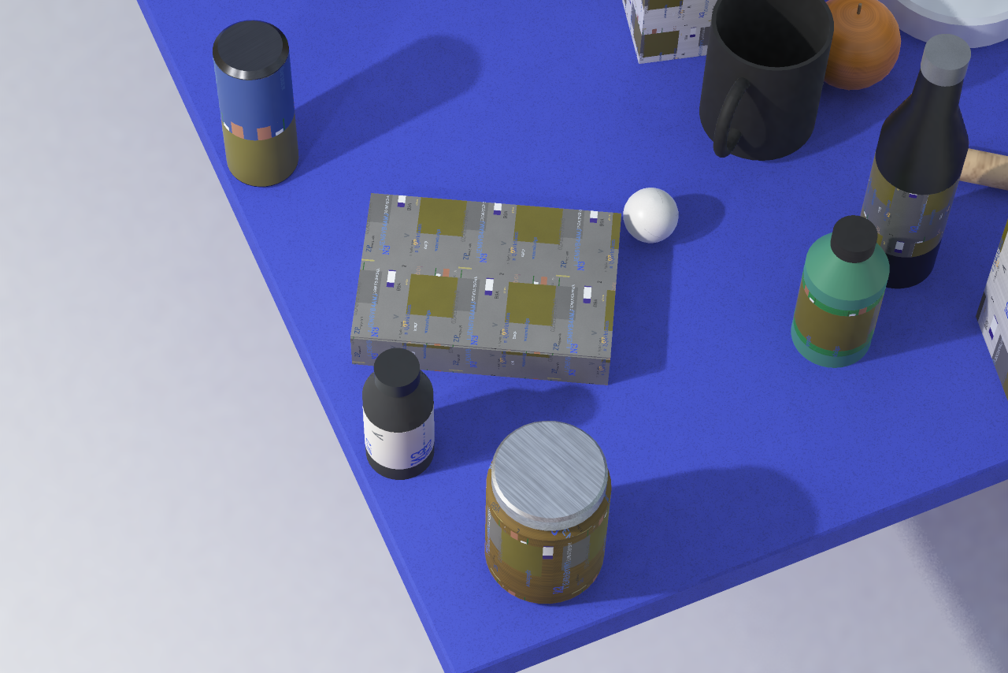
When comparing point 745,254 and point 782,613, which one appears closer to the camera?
point 745,254

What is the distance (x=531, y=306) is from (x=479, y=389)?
6.8 centimetres

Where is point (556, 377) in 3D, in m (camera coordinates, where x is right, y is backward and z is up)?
(0.037, -1.705, -0.028)

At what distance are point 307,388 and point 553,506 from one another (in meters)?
0.960

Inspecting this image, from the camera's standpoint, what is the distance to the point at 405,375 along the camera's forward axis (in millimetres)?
1584

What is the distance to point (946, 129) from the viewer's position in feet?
5.314

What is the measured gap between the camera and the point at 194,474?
2.401 meters

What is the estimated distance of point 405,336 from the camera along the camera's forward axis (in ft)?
5.532

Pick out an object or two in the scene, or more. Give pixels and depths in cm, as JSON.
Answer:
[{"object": "book", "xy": [488, 288], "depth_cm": 170.9}, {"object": "ball", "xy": [650, 215], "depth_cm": 174.3}]

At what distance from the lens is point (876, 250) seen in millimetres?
1646

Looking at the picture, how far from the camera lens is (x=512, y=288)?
1709 millimetres

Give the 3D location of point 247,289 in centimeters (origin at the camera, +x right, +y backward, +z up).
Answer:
(-26.4, -251.9, 4.8)

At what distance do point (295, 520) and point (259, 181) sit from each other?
2.165ft

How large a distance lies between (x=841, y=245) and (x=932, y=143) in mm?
91

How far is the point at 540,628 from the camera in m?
1.607

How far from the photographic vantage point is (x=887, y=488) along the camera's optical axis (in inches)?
65.67

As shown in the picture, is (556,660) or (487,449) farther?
(556,660)
